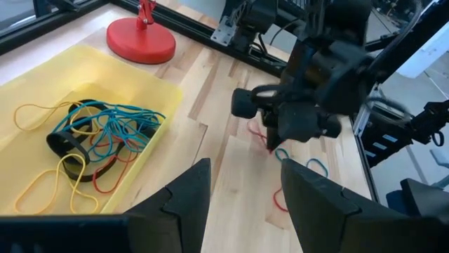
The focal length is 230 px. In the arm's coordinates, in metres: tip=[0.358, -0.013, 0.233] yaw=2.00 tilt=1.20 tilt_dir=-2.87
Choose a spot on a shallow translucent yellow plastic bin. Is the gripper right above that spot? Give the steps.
Shallow translucent yellow plastic bin: at (83, 74)
Going straight down, the gripper lands: below the image
Gap right in the image ≈ -0.200 m
Gap up in the image ≈ 0.282 m
Image right, in the arm's axes = (cos(yaw), sin(yaw)) = (cos(2.00), sin(2.00)) = (-0.416, 0.909)
Image up, in the arm's axes = (-sin(yaw), cos(yaw)) = (-0.909, -0.416)
Move = gap right × image right + gap up × image up = -0.200 × (-0.416, 0.909) + 0.282 × (-0.909, -0.416) = (-0.173, -0.299) m
Goal = tip + move = (0.358, -0.013) + (-0.173, -0.299) = (0.185, -0.312) m
Distance to move = √((-0.173)² + (-0.299)²) = 0.345 m
Lined up (within 0.02 m)? 0.345 ≥ 0.02, so no
